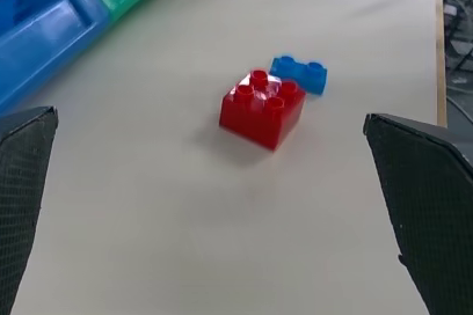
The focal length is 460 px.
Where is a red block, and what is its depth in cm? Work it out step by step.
Pixel: (263, 107)
Edges: (229, 91), (296, 122)
Apparent size = sqrt((296 - 229)**2 + (122 - 91)**2) = 74 px
Real size ~ 3.7 cm
Depth = focal length * real size / apparent size = 460 * 3.7 / 74 = 23.0 cm
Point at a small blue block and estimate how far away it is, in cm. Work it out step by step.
Pixel: (310, 77)
Edges: (273, 64), (325, 81)
Apparent size = sqrt((325 - 273)**2 + (81 - 64)**2) = 55 px
Real size ~ 3.1 cm
Depth = focal length * real size / apparent size = 460 * 3.1 / 55 = 25.9 cm
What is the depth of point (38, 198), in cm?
8.8
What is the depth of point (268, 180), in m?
0.202
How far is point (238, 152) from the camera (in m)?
0.216
